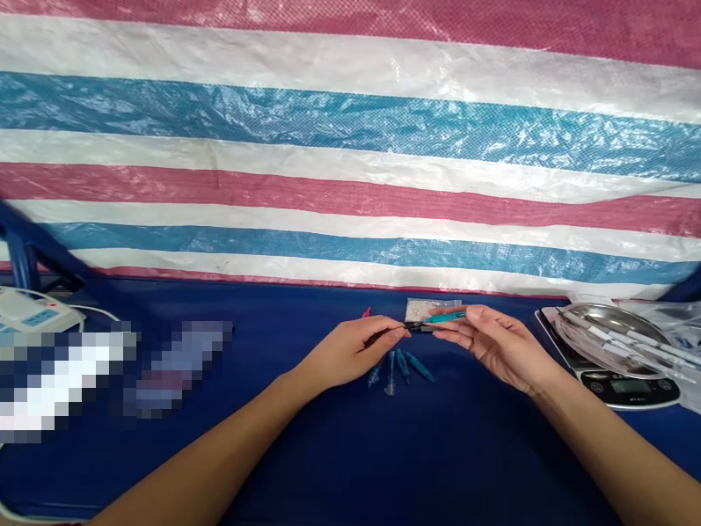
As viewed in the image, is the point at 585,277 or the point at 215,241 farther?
the point at 215,241

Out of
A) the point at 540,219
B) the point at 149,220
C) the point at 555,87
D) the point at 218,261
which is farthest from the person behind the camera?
the point at 218,261

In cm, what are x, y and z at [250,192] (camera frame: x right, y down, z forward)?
(-15.1, -14.8, 47.3)

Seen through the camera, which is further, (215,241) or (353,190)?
(215,241)

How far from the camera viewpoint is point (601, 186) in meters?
0.29

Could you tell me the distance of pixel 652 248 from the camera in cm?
35.6

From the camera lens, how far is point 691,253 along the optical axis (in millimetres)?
339

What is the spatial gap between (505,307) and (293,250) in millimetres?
446

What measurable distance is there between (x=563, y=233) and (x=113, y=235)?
0.78 m

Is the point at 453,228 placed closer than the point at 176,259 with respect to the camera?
Yes

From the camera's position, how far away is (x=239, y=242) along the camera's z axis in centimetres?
56.2

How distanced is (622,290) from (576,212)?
0.24 m

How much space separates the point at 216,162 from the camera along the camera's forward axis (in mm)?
444

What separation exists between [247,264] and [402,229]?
0.33 m

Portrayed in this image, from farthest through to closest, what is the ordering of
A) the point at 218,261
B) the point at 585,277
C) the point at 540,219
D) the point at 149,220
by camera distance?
the point at 218,261 > the point at 149,220 > the point at 585,277 > the point at 540,219

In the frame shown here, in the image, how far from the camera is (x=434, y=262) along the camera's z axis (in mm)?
496

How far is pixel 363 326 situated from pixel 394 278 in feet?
0.64

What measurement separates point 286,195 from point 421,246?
24.7cm

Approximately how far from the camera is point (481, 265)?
477 millimetres

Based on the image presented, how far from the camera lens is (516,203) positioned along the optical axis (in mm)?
347

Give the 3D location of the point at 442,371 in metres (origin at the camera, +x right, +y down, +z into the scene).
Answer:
(0.132, 0.205, 0.370)

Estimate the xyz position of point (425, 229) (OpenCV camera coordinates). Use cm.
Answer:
(12.9, -7.5, 45.3)

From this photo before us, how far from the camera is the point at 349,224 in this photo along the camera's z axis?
463 millimetres
